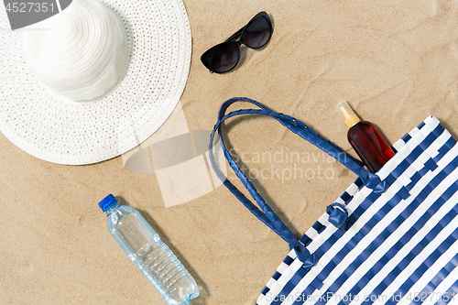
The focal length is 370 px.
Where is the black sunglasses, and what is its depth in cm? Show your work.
Location: (232, 48)
Opposite edges: (207, 68), (269, 21)
Size in pixels = √((269 − 207)² + (68 − 21)²) = 78 px
Real size ≈ 13.2 cm
Depth = focal length × real size ÷ size in pixels = 370 × 13.2 ÷ 78 = 62.6 cm
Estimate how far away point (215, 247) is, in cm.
64.7
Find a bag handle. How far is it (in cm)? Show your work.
Location: (253, 190)
Opposite edges: (216, 123), (383, 190)
Size in pixels = √((383 − 216)² + (190 − 123)²) = 180 px
Real size ≈ 27.3 cm
Depth = focal length × real size ÷ size in pixels = 370 × 27.3 ÷ 180 = 56.1 cm
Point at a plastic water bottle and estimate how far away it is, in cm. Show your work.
Location: (149, 253)
Opposite edges: (104, 198), (190, 301)
Size in pixels = √((190 − 104)² + (301 − 198)²) = 134 px
Real size ≈ 23.2 cm
Depth = focal length × real size ÷ size in pixels = 370 × 23.2 ÷ 134 = 64.1 cm
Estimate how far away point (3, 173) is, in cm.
65.5
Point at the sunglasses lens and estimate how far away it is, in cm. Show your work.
Location: (222, 57)
Opposite edges: (204, 64), (239, 49)
Size in pixels = √((239 − 204)² + (64 − 49)²) = 38 px
Real size ≈ 6.4 cm
Depth = focal length × real size ÷ size in pixels = 370 × 6.4 ÷ 38 = 62.3 cm
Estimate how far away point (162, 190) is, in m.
0.652
